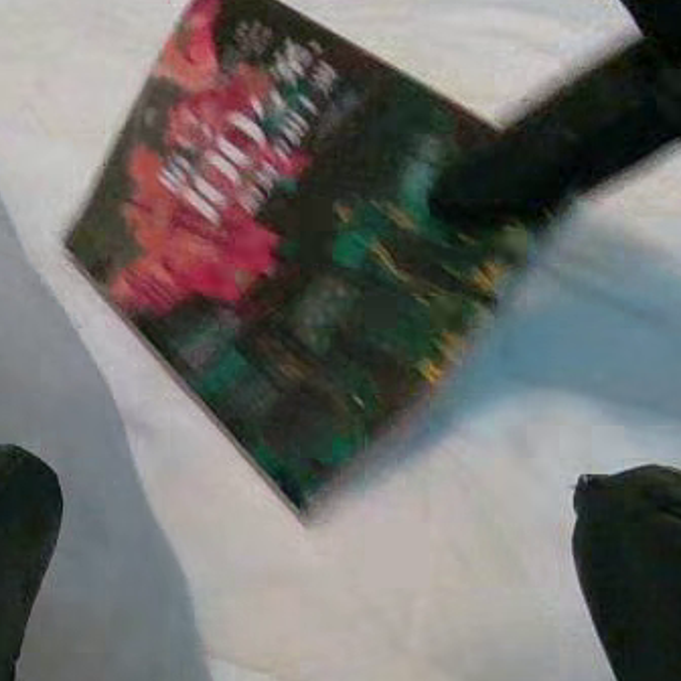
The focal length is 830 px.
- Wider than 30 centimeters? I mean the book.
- No.
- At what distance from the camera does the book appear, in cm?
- 32.8 centimeters.
